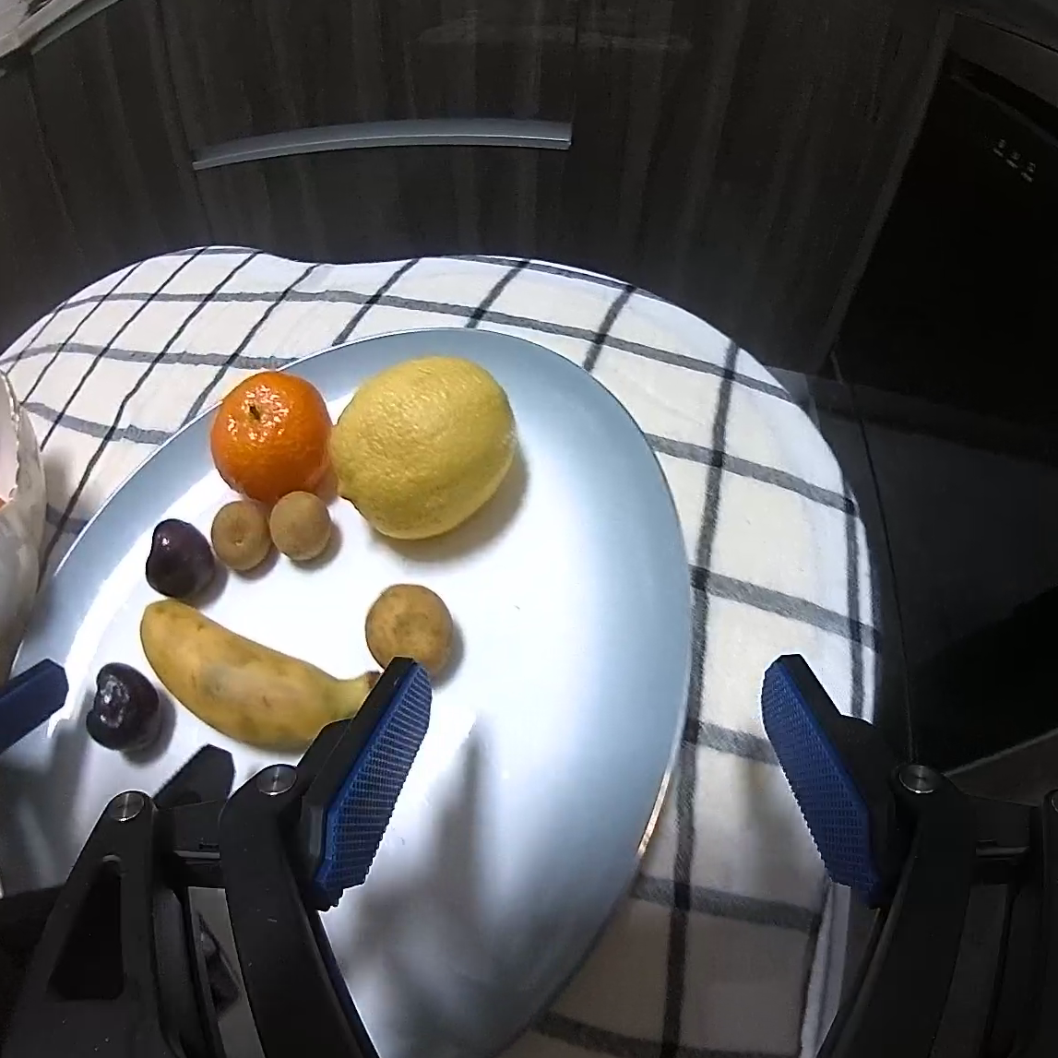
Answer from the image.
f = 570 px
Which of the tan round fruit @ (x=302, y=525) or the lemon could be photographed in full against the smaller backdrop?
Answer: The tan round fruit
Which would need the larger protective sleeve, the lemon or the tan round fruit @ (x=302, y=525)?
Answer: The lemon
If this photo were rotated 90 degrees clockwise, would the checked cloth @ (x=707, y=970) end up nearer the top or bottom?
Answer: Bottom
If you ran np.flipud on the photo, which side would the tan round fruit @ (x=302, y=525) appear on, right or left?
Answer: Left
